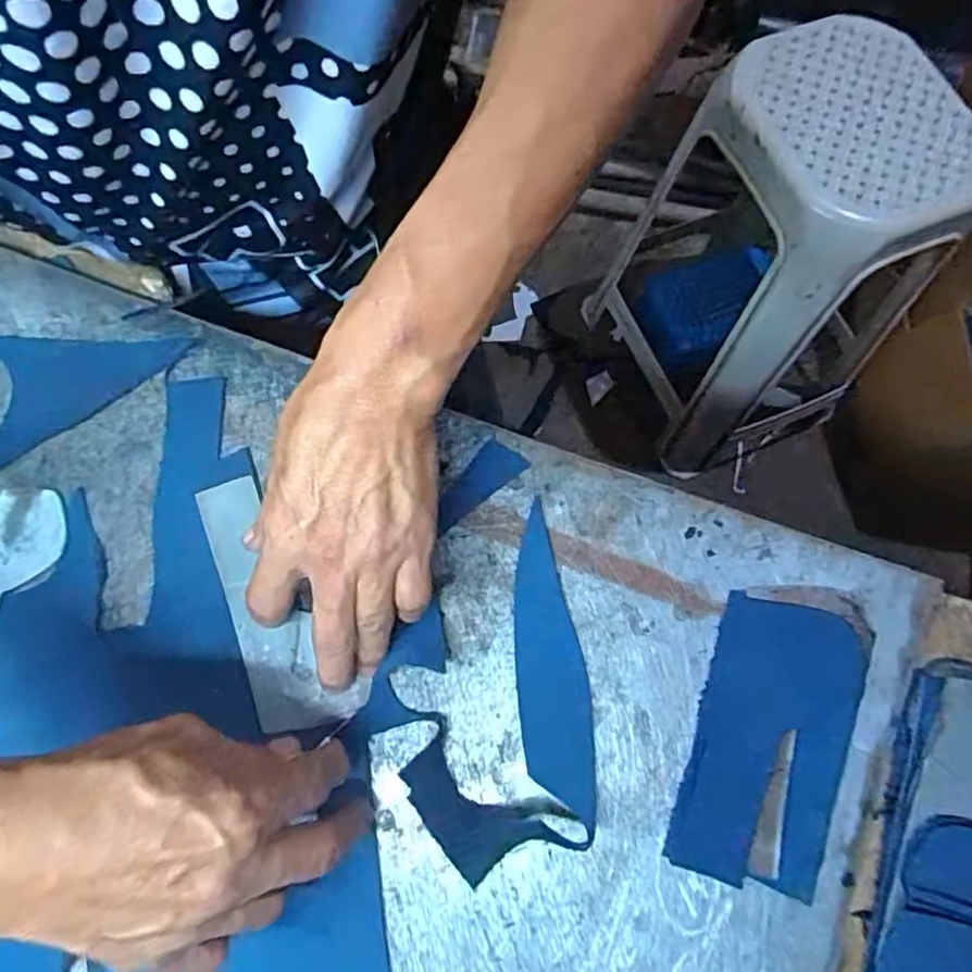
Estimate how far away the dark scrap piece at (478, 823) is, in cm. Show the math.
Endpoints: (441, 727), (573, 849)
Real size: about 8.7 cm
Size in pixels = sqrt((573 - 441)^2 + (849 - 727)^2) = 180 px
Focal length: about 680 px
Depth = focal length * real size / size in pixels = 680 * 8.7 / 180 = 32.9 cm
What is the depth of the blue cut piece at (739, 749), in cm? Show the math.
Endpoints: (806, 606), (737, 887)
Real size: about 14.6 cm
Size in pixels = sqrt((806 - 737)^2 + (887 - 606)^2) = 289 px
Depth = focal length * real size / size in pixels = 680 * 14.6 / 289 = 34.4 cm
